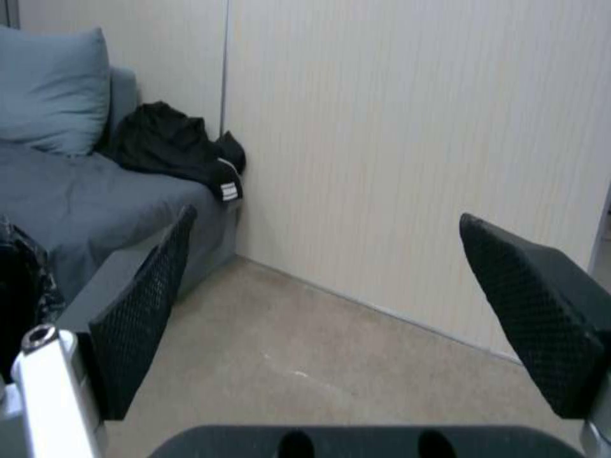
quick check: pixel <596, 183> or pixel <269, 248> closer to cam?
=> Pixel <596, 183>
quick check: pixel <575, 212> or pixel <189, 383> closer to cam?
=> Pixel <189, 383>
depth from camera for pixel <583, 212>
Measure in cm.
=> 90.7 cm
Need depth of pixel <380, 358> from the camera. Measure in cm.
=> 94.3 cm
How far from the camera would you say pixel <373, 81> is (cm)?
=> 106.8 cm
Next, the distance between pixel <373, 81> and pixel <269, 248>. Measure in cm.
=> 63.4 cm
